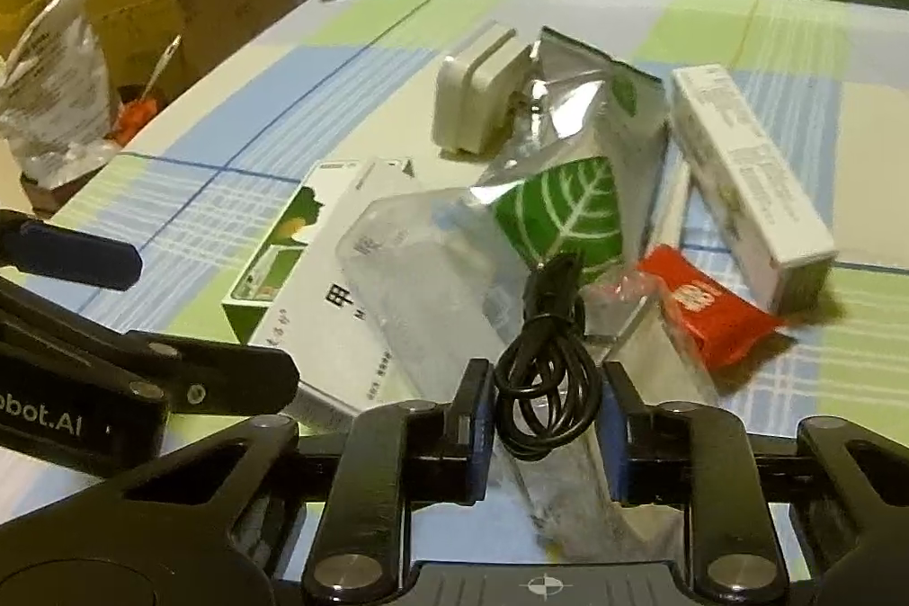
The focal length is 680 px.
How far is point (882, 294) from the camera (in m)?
0.26
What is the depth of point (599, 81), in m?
0.33
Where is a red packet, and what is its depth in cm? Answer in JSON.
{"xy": [723, 323], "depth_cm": 23.9}
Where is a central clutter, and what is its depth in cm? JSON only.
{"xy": [333, 274], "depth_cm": 23.2}
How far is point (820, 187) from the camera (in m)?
0.32
